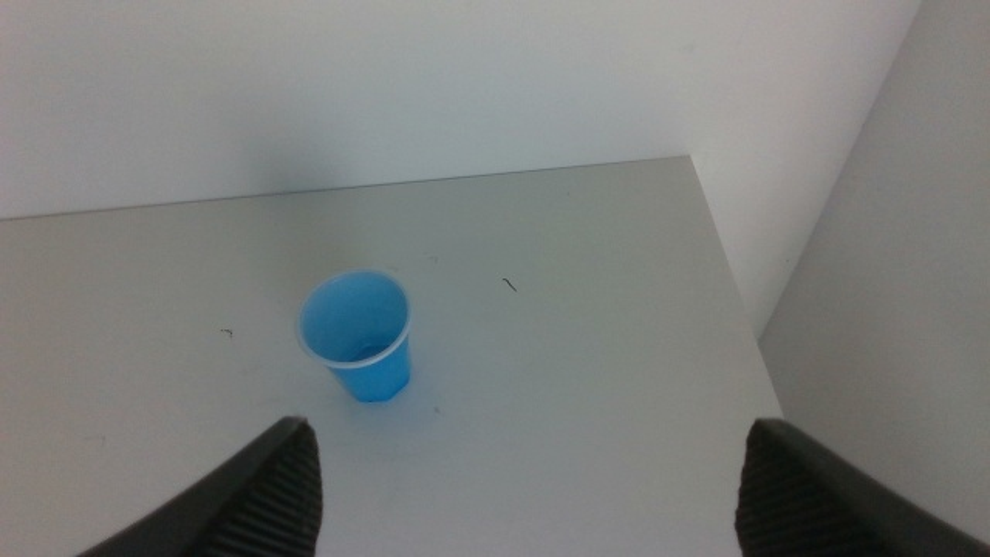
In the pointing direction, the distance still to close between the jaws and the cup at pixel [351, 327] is 33.7 cm.
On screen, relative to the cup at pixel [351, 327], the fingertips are lower.
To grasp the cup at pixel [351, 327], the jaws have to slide left.
